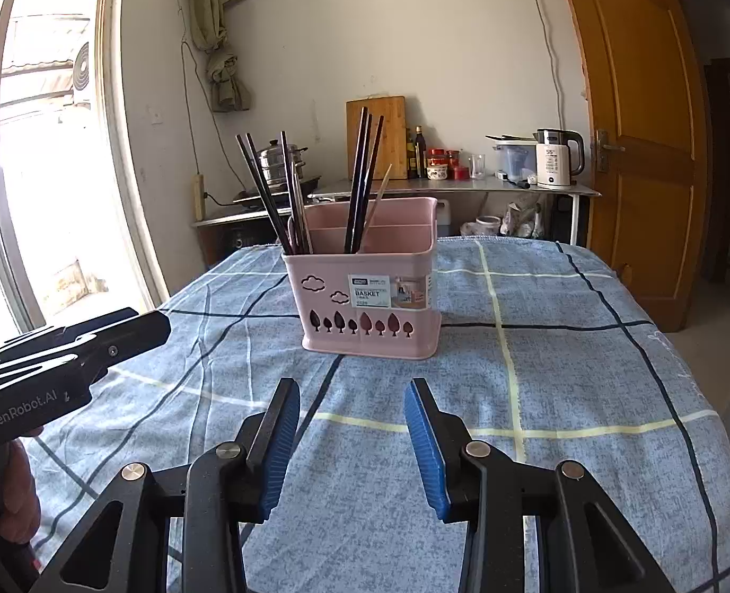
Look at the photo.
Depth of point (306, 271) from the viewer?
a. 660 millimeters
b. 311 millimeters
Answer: b
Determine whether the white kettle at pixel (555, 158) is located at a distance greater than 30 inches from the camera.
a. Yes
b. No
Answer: a
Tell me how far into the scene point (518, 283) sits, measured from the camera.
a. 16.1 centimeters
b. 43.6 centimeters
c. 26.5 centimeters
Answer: b
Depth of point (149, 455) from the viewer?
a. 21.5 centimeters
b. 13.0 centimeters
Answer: a
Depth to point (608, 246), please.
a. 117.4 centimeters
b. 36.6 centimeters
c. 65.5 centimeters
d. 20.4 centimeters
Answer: a
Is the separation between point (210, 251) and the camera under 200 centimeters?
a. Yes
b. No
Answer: a
